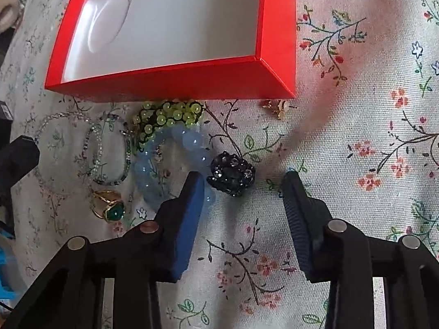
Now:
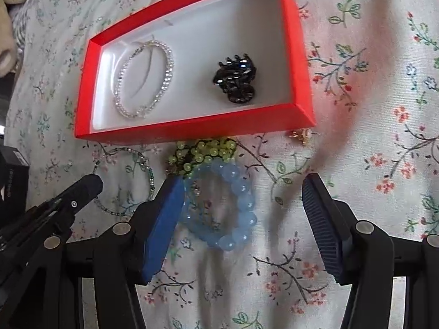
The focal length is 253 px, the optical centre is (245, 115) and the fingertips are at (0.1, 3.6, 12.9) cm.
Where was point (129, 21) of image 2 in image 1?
out of view
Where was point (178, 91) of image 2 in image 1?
[149, 43]
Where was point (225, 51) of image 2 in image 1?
[202, 2]
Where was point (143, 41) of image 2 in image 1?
out of view
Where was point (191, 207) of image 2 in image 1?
[152, 175]
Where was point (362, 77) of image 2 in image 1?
[357, 49]
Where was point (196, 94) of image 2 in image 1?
[166, 46]
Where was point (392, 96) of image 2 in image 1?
[391, 75]
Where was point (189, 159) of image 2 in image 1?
[152, 121]
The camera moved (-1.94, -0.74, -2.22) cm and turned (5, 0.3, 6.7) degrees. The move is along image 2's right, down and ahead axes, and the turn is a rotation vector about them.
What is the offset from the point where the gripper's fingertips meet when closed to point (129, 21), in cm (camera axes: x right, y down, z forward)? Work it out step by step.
Same point in image 1: out of view, so can't triangulate
Depth ~ 18.2 cm
Right of the camera ~ -9.5 cm
Down from the camera ~ -7.7 cm
From the fingertips = (right, down, depth) - fingertips = (-9.5, -7.7, 18.2) - (0.1, 3.6, 12.9) = (-9.6, -11.3, 5.3) cm
If I closed now, would that point be between the fingertips? no
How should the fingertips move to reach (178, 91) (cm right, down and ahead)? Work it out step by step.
Same point in image 1: (149, 43)
Lens distortion: too large to triangulate
Depth ~ 16.4 cm
Right of the camera = (x - centre x) * depth / focal length = (178 - 245) * 16.4 / 253 = -4.3 cm
Down from the camera = (y - centre y) * depth / focal length = (91 - 115) * 16.4 / 253 = -1.6 cm
From the fingertips = (right, down, depth) - fingertips = (-4.3, -1.6, 16.4) - (0.1, 3.6, 12.9) = (-4.4, -5.2, 3.5) cm
If I closed now, would that point be between the fingertips? no
